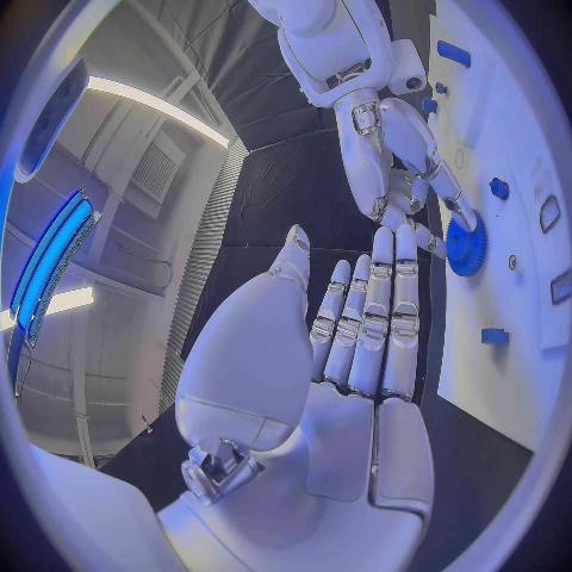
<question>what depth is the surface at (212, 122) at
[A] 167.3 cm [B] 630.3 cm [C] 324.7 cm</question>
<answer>[A]</answer>
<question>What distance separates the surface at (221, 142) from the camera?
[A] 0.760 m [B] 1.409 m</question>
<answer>[B]</answer>
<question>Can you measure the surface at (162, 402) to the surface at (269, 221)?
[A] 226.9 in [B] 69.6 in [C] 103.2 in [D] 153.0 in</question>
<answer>[B]</answer>
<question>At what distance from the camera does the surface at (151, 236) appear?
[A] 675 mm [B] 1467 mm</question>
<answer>[B]</answer>
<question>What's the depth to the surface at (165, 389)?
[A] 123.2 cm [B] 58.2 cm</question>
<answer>[A]</answer>
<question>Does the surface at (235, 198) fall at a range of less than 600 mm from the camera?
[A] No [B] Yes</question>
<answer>[A]</answer>
